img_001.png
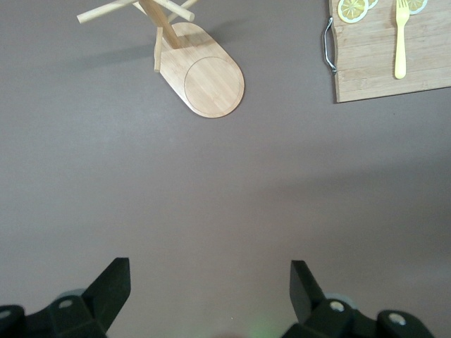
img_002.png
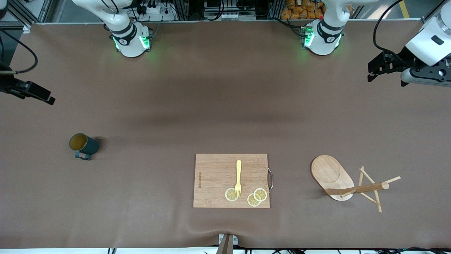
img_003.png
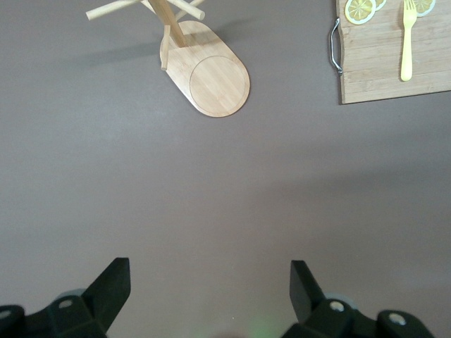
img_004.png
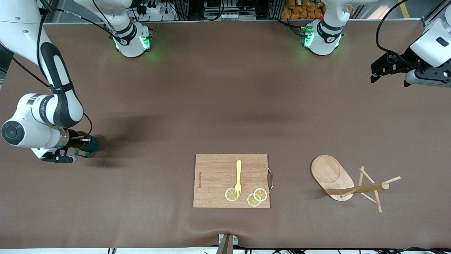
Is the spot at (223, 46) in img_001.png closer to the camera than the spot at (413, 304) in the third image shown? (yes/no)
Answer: Yes
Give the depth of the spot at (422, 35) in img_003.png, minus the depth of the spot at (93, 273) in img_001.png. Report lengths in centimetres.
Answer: -9.6 centimeters
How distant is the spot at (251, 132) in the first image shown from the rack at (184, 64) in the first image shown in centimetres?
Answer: 20.5 centimeters
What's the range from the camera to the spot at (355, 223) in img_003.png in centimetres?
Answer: 64.4 centimeters
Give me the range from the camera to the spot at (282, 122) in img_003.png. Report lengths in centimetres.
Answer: 60.7 centimeters
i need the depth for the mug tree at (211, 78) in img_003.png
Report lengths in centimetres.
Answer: 58.3 centimeters
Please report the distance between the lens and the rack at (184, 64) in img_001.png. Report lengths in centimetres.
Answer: 57.9 centimeters
